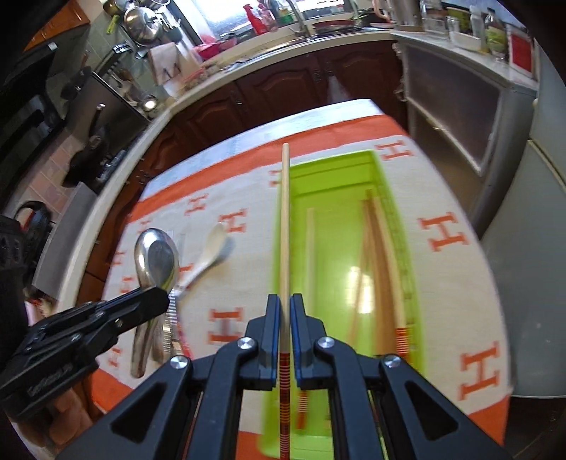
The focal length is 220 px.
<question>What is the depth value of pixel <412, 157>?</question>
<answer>25.1 cm</answer>
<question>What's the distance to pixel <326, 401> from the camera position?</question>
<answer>15.1 cm</answer>
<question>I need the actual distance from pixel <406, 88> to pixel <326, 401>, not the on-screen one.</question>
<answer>108.4 cm</answer>
